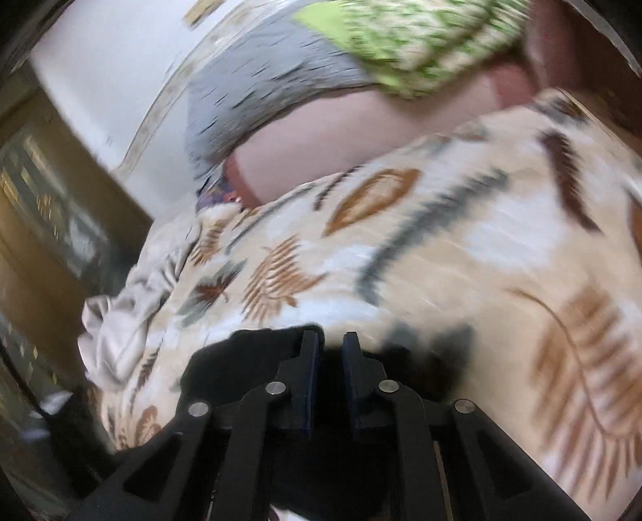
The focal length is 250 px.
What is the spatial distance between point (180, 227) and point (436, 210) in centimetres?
81.9

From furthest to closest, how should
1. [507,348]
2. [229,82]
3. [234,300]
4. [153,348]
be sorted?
1. [229,82]
2. [153,348]
3. [234,300]
4. [507,348]

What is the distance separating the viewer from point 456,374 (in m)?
0.142

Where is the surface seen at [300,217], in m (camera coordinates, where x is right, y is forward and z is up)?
(-0.035, 0.435, 0.075)

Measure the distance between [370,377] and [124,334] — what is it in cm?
57.7

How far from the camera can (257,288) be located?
360 mm

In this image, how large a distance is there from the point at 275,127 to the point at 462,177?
43.9 cm

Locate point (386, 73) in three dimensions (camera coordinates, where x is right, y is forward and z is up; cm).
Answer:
(11.0, 33.5, 32.2)

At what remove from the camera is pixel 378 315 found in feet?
0.704

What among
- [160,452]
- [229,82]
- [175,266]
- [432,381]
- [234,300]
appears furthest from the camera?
[175,266]

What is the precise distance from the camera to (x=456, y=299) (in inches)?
7.02

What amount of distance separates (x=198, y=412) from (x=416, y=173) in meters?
0.366

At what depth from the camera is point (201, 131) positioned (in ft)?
1.847

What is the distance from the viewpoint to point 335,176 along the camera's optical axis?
0.493 metres

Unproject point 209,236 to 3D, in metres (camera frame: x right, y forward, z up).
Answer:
(-0.298, 0.631, 0.066)

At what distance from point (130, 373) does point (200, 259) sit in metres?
0.336

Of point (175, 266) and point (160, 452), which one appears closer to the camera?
point (160, 452)

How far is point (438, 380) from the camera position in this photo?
148 millimetres

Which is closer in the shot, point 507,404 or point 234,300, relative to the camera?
point 507,404

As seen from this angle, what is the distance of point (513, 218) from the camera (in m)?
0.185

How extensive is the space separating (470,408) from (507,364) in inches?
3.80

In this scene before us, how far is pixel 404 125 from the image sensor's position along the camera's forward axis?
0.416 m

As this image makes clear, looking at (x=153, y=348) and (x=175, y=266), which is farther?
(x=175, y=266)
